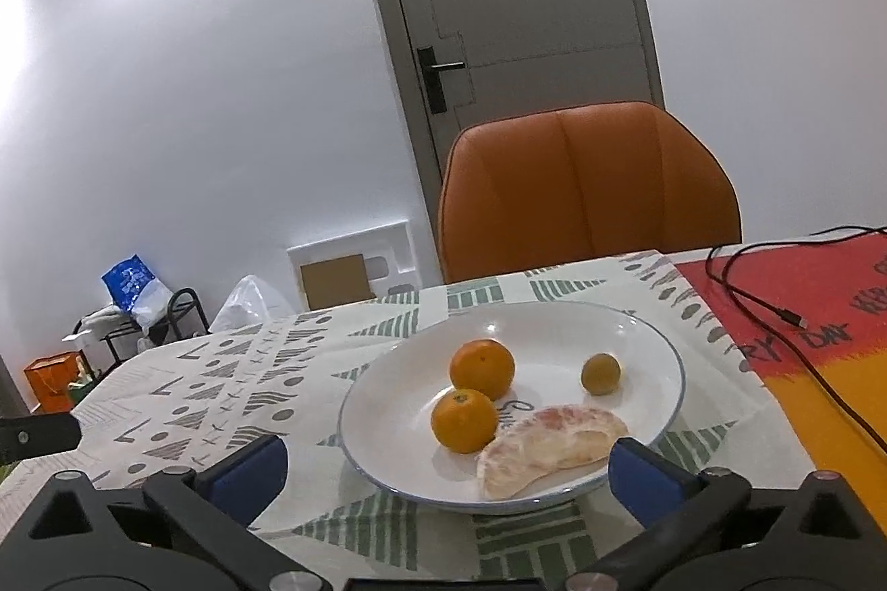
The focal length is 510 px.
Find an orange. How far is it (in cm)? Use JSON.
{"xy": [481, 365], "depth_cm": 32.1}
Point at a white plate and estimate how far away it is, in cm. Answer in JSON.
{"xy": [391, 444], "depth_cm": 29.6}
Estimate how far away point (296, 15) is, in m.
1.440
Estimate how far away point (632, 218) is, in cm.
74.5
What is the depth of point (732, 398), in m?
0.263
